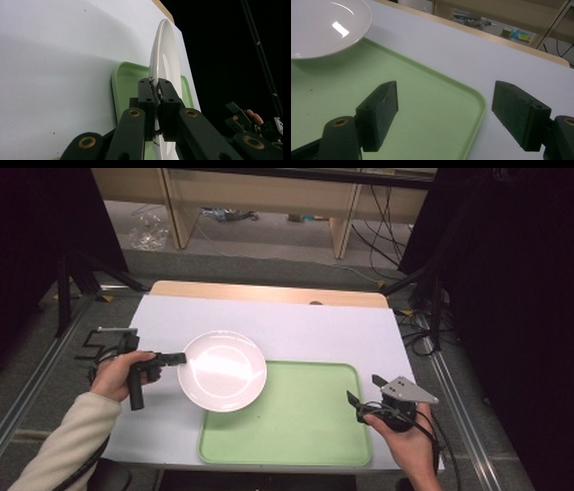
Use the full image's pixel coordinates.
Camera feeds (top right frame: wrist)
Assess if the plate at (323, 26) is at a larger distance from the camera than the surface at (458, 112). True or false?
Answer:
true
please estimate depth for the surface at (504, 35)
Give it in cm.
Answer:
151.9 centimeters
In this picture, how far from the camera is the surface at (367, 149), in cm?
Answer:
6.9 centimeters
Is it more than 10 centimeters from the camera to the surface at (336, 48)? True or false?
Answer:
true
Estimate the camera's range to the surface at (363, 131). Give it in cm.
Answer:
6.6 centimeters
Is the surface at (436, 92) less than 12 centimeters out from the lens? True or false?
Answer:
false
